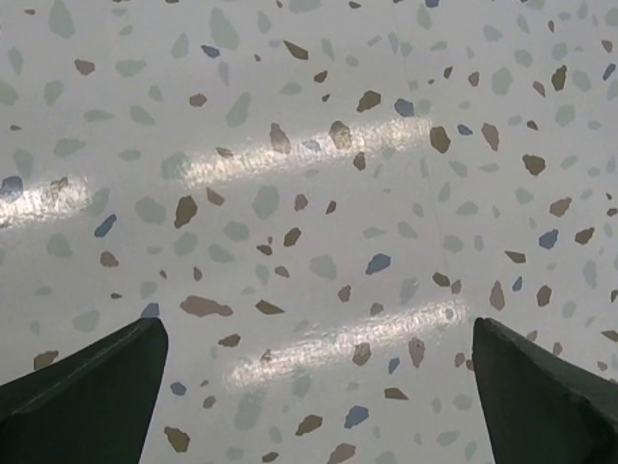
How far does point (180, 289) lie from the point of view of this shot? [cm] 32.7 cm.
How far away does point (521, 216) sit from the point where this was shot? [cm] 37.5 cm.
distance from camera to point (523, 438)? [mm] 104 mm.
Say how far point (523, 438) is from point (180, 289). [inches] 10.0 in.
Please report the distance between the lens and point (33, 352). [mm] 311 mm.
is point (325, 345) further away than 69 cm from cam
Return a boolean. False
